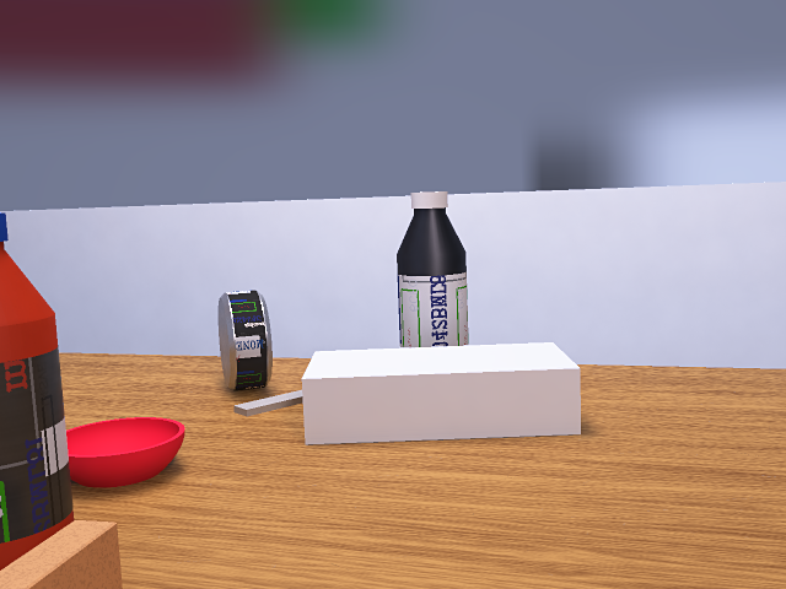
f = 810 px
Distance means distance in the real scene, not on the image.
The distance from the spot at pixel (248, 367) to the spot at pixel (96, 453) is 170 mm.
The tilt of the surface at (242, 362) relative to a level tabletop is 74°.
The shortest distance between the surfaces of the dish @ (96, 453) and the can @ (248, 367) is 132 mm.
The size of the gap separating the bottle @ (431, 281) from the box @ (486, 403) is 28 mm.
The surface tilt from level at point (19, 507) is 90°.
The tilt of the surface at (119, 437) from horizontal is 60°.
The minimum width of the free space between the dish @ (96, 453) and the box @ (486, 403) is 77 mm.
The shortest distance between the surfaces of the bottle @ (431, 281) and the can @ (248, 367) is 106 mm.
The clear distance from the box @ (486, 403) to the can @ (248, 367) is 62 mm.
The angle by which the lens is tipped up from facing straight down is 83°.
